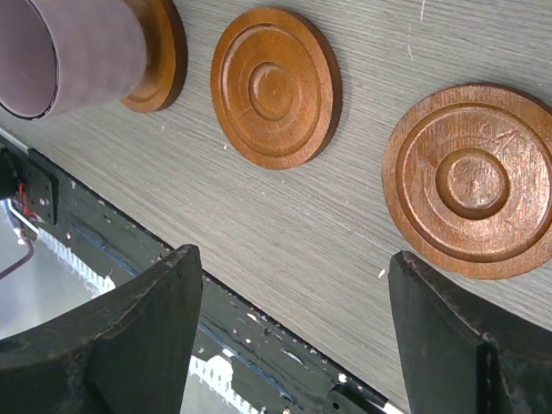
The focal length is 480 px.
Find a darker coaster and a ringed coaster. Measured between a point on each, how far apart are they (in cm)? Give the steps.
Darker coaster: at (481, 161), depth ≈ 25.9 cm
Ringed coaster: at (154, 94), depth ≈ 40.0 cm
Gap across the image ≈ 23.0 cm
Depth gap = 40.0 − 25.9 = 14.1 cm
Distance = √(gap across the image² + depth gap²) = √(23.0² + 14.1²) = 27.0 cm
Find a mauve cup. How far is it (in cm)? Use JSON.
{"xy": [59, 43], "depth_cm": 30.8}
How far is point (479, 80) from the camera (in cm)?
25.4
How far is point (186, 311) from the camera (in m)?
0.130
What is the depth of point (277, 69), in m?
0.324
